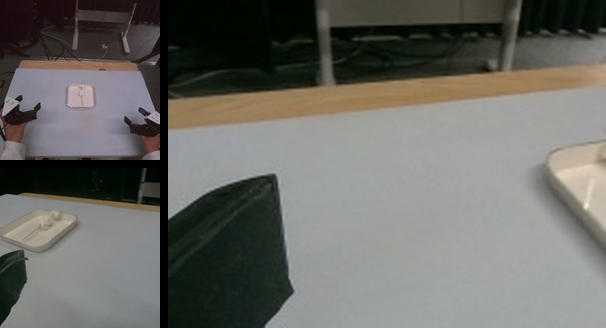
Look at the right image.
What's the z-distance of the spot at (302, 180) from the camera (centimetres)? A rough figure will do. 35
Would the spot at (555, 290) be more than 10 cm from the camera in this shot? Yes.
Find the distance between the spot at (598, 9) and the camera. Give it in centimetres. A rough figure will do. 226
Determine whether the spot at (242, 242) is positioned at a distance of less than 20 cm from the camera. Yes.
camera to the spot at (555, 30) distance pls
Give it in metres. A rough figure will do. 2.30
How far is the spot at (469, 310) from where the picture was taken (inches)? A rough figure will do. 10
